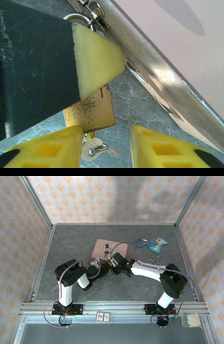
Forward gap along the approach axis between gripper tips and the pink tin at (164, 22) (centimeters)? -> approximately 0.6 centimetres
Side of the pink tin at (164, 22) with respect to the end effector: left or right? -> right
Relative to my fingertips, how far to the side is the key at (91, 149) (centimeters)? -> left by 0.9 centimetres
Determine whether the padlock at (90, 113) is within 4 centimetres of the end-effector fingertips. -> yes
Need depth of the key at (91, 149) from the camera. I need it in centimeters. -> approximately 10.0 centimetres
